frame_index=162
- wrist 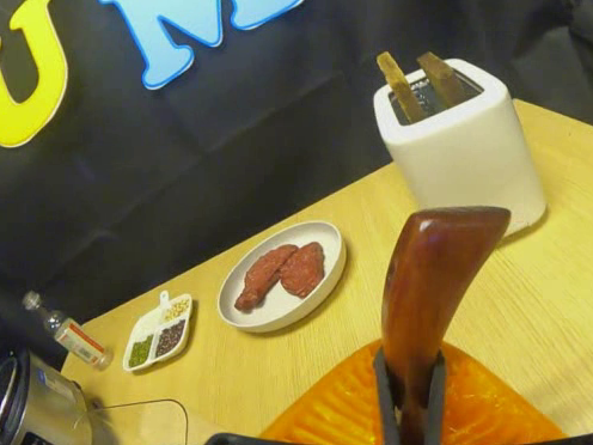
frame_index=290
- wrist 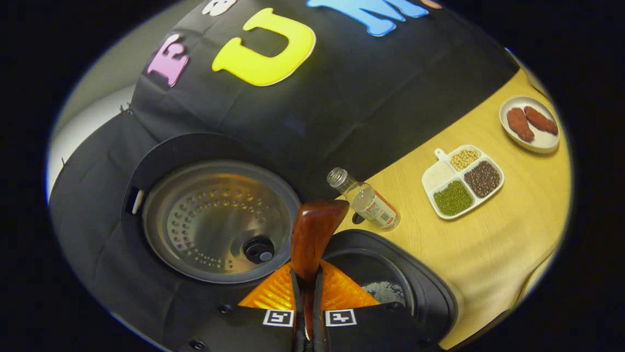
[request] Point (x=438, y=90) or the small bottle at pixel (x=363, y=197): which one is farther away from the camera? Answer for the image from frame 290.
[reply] That would be point (x=438, y=90).
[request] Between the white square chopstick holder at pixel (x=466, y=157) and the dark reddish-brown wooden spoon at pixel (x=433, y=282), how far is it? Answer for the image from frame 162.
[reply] Best guess: 24.1 cm.
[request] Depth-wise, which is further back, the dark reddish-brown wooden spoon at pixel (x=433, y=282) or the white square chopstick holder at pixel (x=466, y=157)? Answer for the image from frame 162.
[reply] The white square chopstick holder, I'd say.
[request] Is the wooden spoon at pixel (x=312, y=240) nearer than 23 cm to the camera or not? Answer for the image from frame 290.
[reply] Yes
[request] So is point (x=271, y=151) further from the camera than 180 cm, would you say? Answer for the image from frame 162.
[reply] No
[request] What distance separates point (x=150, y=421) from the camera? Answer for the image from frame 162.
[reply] 43.1 cm or so.
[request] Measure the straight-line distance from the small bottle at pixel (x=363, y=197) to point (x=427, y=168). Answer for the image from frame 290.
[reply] roughly 23.0 cm
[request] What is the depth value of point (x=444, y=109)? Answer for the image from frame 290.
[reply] 40.0 cm, roughly.
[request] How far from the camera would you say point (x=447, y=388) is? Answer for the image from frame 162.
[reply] Its depth is about 10.2 cm.
